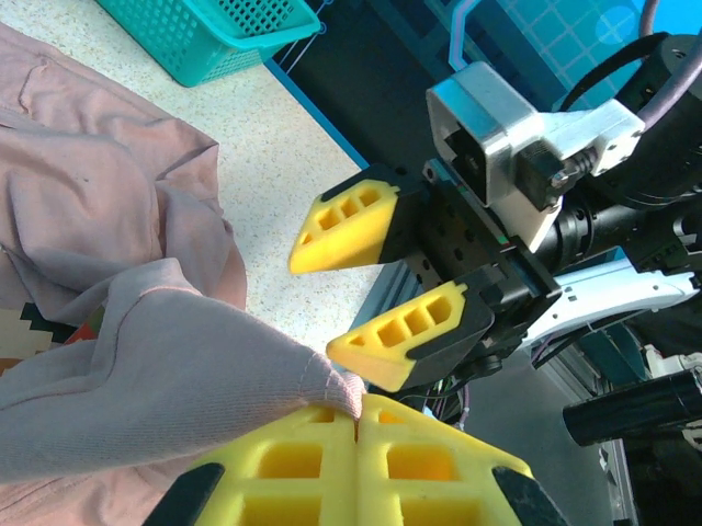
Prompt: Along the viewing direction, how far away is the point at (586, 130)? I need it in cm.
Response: 14.8 cm

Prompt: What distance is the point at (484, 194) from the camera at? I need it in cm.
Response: 17.2 cm

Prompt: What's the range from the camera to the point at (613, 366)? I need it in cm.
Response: 93.0 cm

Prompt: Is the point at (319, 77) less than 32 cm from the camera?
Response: Nope

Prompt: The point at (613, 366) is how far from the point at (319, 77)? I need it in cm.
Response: 85.7 cm

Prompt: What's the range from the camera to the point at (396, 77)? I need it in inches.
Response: 26.0 in

